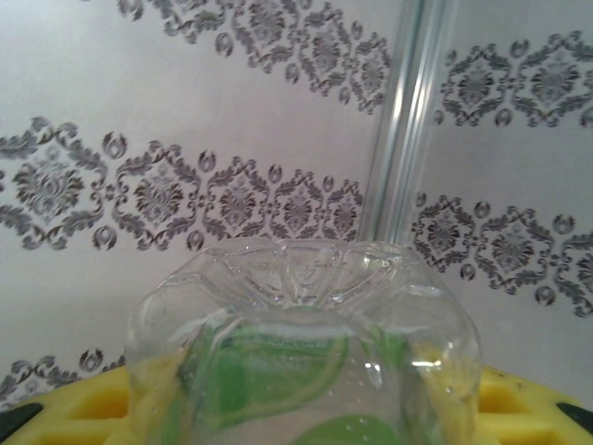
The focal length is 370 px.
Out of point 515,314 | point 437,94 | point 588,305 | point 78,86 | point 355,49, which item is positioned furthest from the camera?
point 437,94

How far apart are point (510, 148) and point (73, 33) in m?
0.312

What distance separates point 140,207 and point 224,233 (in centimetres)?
6.4

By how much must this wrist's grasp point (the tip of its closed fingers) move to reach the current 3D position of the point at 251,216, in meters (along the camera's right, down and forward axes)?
(-0.036, -0.043, 0.190)

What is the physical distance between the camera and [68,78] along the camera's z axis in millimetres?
190

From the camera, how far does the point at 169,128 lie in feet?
0.752

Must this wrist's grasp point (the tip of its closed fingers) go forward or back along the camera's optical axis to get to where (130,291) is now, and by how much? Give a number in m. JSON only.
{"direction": "forward", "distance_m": 0.141}

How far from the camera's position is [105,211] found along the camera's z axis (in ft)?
0.706

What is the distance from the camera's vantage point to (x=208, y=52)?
235 mm

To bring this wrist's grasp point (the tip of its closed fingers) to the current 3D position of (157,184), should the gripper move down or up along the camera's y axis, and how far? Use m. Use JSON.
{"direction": "up", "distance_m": 0.062}

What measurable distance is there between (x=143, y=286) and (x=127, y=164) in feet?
0.260

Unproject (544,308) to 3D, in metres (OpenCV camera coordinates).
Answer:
(0.187, 0.062, 0.273)

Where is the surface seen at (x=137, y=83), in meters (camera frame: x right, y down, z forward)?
(-0.093, -0.084, 0.212)

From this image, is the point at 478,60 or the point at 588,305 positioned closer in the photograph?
the point at 588,305

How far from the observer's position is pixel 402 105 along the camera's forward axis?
1.139 ft

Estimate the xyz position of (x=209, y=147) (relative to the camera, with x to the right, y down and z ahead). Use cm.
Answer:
(-5.9, -5.4, 25.0)

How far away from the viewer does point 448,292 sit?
1.057ft

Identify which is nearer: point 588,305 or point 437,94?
point 588,305

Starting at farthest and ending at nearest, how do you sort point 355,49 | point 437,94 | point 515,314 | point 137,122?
1. point 437,94
2. point 355,49
3. point 515,314
4. point 137,122

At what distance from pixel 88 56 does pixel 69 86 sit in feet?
0.065

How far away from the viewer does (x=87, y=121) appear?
7.86 inches

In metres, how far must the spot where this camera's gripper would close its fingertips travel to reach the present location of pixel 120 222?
0.172

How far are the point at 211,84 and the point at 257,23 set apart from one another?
0.186 ft

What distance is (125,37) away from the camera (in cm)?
20.3

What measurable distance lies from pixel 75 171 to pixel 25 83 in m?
0.048

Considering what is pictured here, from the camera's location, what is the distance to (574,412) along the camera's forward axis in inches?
2.38
